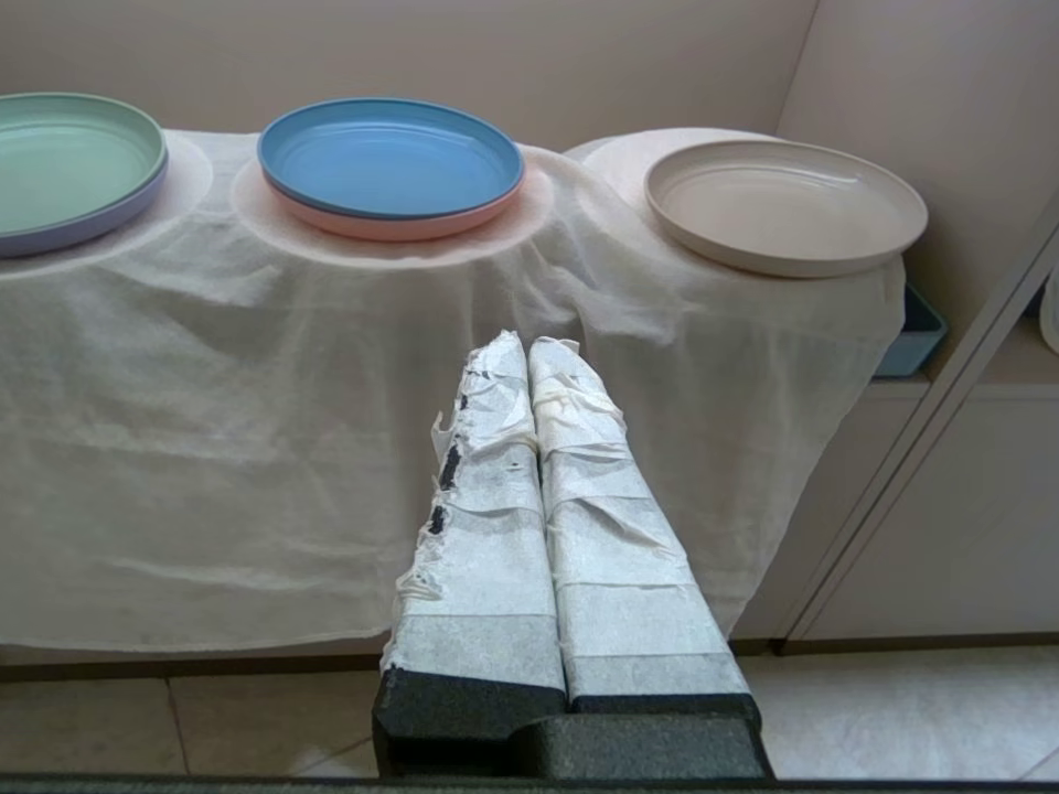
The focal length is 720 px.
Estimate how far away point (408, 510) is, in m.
0.52
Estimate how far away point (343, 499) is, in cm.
49.5
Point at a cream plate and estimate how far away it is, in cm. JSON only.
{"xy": [785, 205], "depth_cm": 55.5}
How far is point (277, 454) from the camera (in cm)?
47.2
